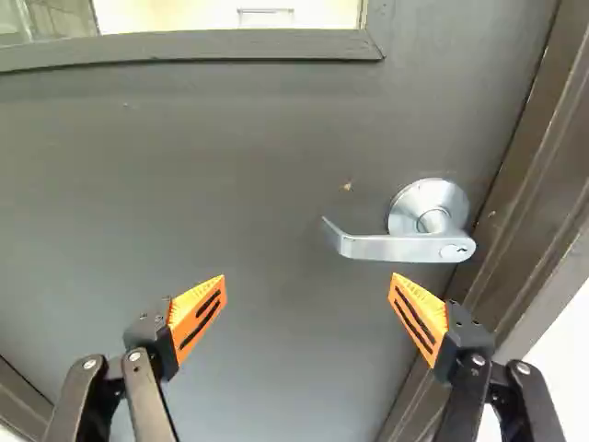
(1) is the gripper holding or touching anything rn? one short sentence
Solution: No, the jaws are open and empty.
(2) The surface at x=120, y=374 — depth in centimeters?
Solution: The distance between the lens and the surface at x=120, y=374 is 10.0 centimeters.
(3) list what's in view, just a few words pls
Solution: grey door, metal lever handle, door frame, window pane, orange-tipped gripper
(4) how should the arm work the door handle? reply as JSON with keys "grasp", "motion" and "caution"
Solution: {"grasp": "close the fingers above and below the lever, toward its free end", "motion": "rotate the lever down about its pivot, then gently push or pull the door", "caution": "it may be locked, so stop if it resists"}
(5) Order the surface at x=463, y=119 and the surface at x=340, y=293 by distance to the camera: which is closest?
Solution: Between the surface at x=463, y=119 and the surface at x=340, y=293, the one more in the foreground is the surface at x=463, y=119.
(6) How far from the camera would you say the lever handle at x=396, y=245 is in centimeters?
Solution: From where the picture was taken, the lever handle at x=396, y=245 is about 19.2 centimeters away.
